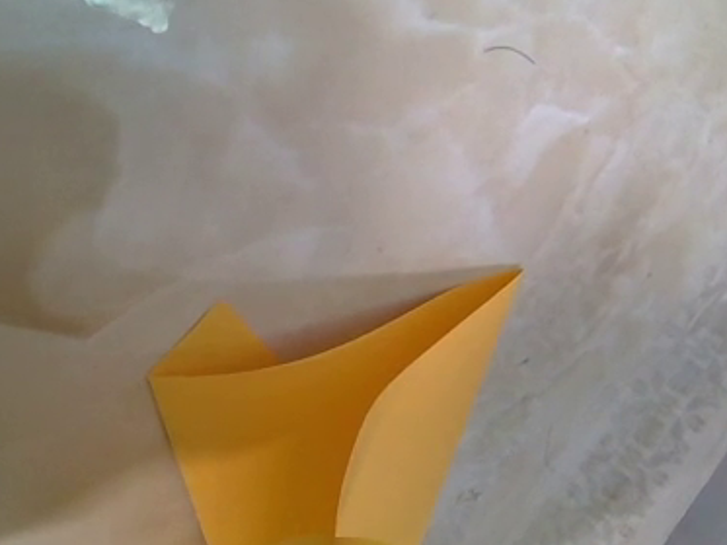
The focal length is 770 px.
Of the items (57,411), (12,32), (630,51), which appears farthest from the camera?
(630,51)

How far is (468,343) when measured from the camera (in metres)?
0.142

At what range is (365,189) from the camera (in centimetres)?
10.2

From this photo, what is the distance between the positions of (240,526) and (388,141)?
6.1 centimetres

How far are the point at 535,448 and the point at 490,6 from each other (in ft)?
0.479

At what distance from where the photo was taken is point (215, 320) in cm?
9.3

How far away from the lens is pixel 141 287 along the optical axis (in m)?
0.083

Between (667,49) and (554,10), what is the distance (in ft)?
0.146

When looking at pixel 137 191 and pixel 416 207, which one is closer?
pixel 137 191

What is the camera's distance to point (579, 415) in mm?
231

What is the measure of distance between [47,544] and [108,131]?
0.055 meters

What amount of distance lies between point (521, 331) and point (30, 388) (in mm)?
111

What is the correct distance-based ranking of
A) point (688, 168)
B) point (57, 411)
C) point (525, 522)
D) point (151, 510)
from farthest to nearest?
1. point (525, 522)
2. point (688, 168)
3. point (151, 510)
4. point (57, 411)

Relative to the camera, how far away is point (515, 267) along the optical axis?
0.148m

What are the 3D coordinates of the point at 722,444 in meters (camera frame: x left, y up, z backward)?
(-0.239, -0.115, -0.516)

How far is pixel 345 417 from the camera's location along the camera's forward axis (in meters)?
0.117

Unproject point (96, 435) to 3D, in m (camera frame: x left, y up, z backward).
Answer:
(0.032, -0.019, -0.089)

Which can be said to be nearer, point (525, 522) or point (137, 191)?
point (137, 191)

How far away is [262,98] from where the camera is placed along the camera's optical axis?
0.082 m

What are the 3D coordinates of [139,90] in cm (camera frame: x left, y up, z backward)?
(2.1, 1.7, -7.1)

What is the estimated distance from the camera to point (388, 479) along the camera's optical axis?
0.469ft

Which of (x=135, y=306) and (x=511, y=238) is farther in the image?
(x=511, y=238)
